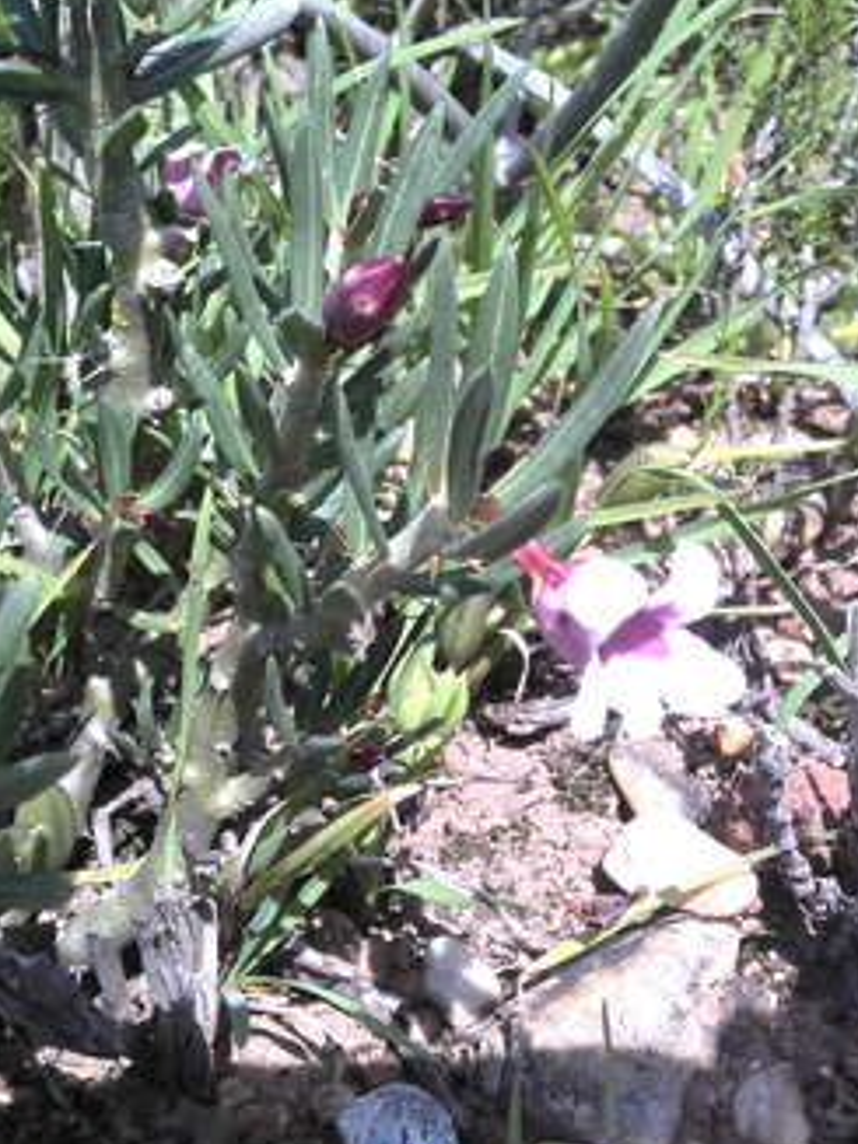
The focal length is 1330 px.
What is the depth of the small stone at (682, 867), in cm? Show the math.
Endpoints: (602, 858), (759, 902)
True span ~ 2.7 cm
Apparent span = sqrt((759 - 602)**2 + (902 - 858)**2) = 163 px
Distance = focal length * true span / apparent span = 1330 * 2.7 / 163 = 22.0 cm
